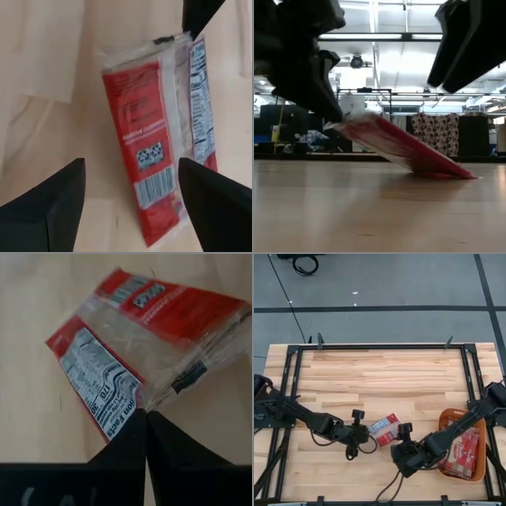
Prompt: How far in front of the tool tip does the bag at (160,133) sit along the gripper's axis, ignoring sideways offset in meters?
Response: 0.070 meters

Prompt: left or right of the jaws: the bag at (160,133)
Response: right

